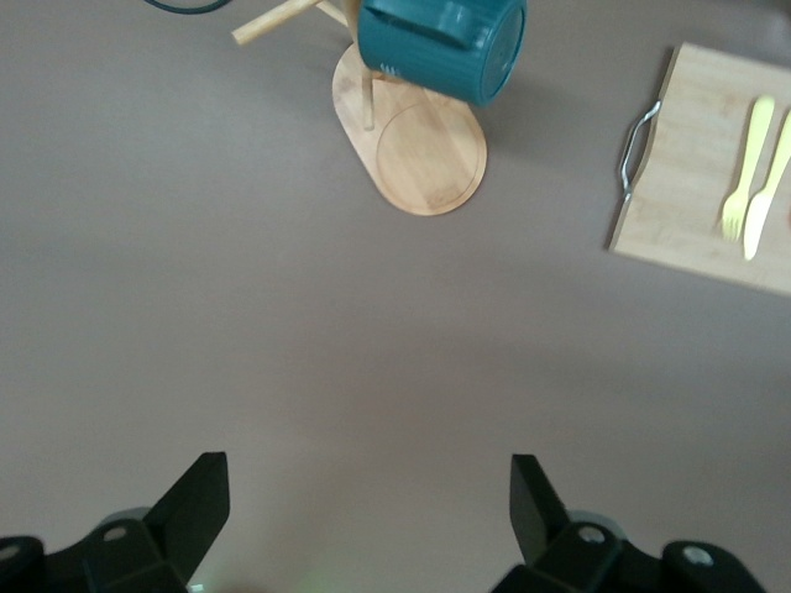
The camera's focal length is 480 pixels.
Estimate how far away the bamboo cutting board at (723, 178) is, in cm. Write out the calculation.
True size ≈ 24.1 cm
Edge pixels: (699, 273), (753, 62)
Apparent size = √((753 − 699)² + (273 − 62)²) = 218 px
Distance from the camera = focal length × true size / apparent size = 480 × 24.1 / 218 = 53.1 cm
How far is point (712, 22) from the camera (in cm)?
53.9
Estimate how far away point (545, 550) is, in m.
0.11
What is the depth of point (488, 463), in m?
0.65
